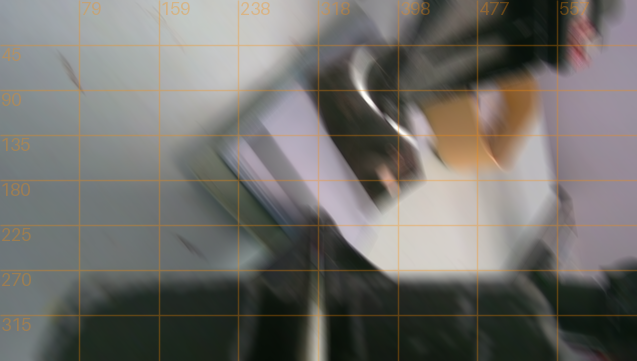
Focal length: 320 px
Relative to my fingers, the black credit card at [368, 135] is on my right.
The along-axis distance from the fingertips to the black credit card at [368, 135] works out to 5 centimetres.
